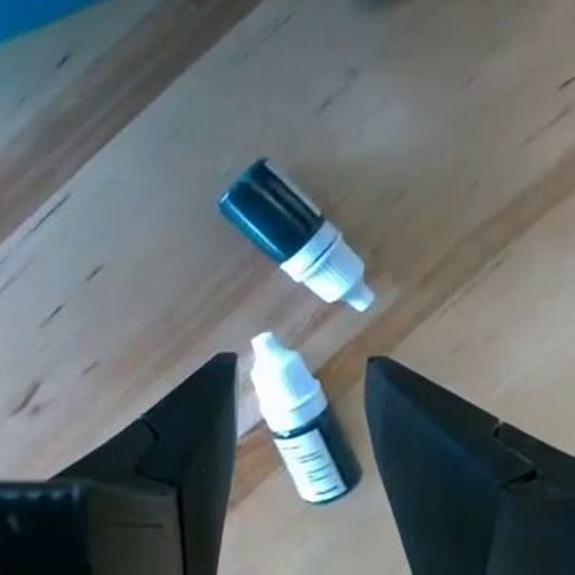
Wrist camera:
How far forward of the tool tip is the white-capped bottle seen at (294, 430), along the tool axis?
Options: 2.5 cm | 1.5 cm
2.5 cm
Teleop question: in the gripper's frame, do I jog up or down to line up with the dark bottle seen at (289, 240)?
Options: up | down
up
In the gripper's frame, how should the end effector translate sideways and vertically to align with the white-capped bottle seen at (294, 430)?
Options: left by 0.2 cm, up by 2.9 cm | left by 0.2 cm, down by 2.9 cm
left by 0.2 cm, down by 2.9 cm
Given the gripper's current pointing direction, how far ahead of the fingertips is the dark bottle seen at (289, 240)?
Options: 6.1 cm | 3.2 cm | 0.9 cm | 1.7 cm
3.2 cm
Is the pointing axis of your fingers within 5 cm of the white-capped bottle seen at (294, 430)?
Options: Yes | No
Yes
